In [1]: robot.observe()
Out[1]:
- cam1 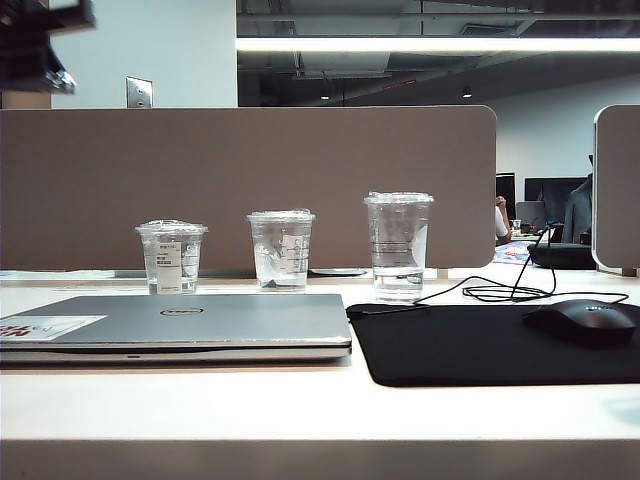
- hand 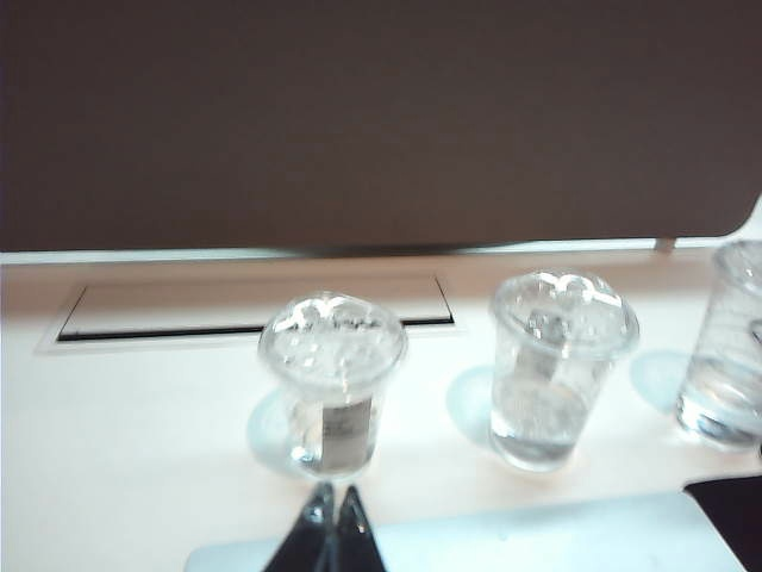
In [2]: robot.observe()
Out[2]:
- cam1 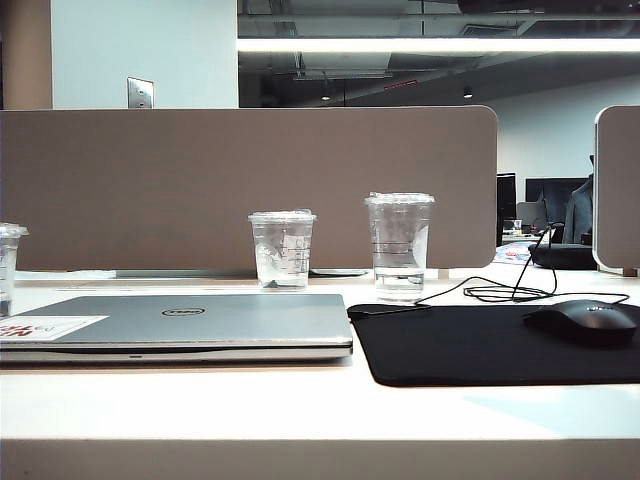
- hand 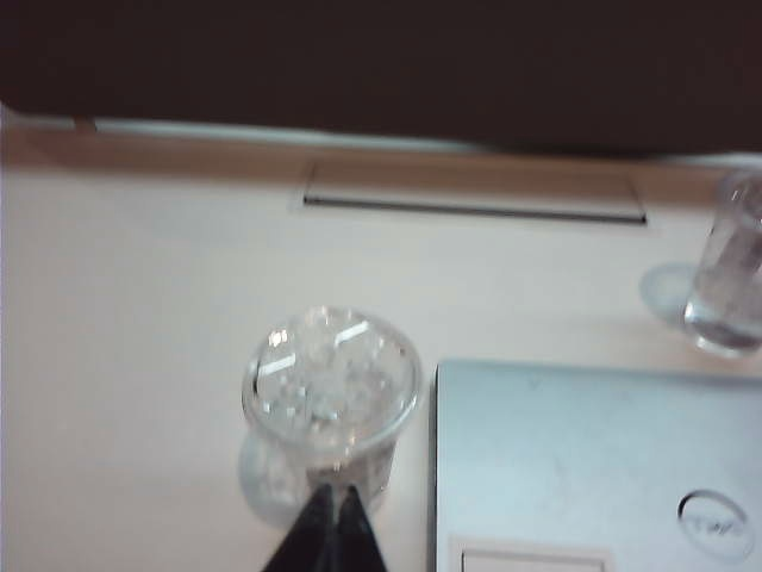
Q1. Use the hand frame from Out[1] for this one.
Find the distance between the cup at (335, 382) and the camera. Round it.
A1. About 32 centimetres.

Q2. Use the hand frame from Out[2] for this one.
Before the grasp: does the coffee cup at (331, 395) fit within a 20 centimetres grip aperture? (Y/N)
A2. Y.

